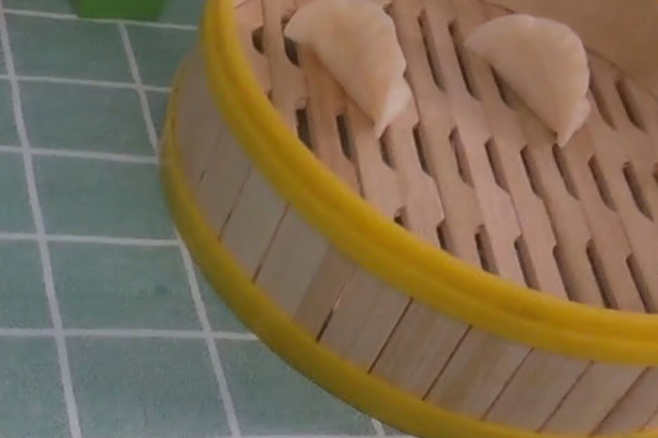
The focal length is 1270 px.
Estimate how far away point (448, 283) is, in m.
0.354
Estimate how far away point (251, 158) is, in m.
0.379
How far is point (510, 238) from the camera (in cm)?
41.6
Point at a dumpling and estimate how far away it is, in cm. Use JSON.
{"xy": [534, 54], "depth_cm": 47.3}
